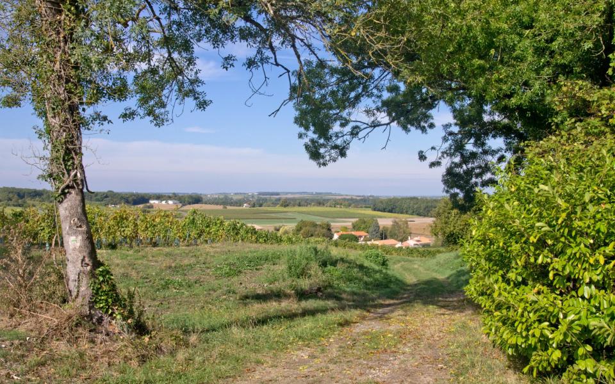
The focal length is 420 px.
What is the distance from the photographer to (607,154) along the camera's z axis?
417 cm

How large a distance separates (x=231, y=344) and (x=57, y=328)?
7.14 feet

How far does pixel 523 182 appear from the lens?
439 cm

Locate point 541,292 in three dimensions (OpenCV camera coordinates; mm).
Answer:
(2184, 938, 3967)

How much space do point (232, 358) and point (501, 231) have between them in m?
3.54

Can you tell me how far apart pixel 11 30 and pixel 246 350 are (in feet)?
17.6

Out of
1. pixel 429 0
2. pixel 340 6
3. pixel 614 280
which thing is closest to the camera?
pixel 614 280

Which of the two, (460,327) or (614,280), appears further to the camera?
(460,327)

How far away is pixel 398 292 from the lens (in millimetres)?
12648

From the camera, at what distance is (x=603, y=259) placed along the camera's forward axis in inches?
129

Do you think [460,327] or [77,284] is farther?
[460,327]

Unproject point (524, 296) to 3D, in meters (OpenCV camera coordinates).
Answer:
(1.95, 0.94, 3.81)

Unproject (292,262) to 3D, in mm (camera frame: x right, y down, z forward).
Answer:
(-461, 2168, 12992)

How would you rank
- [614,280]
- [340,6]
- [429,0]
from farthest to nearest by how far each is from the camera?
1. [429,0]
2. [340,6]
3. [614,280]

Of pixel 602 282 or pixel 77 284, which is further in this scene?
pixel 77 284

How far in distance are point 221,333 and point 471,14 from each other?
284 inches

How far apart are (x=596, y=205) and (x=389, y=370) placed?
2.80 meters

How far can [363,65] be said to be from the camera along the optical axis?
10281mm

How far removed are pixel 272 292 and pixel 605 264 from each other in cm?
790

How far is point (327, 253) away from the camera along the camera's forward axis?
14977mm

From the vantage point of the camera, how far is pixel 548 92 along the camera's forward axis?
288 inches

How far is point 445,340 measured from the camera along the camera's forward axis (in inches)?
241

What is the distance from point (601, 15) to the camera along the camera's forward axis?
279 inches
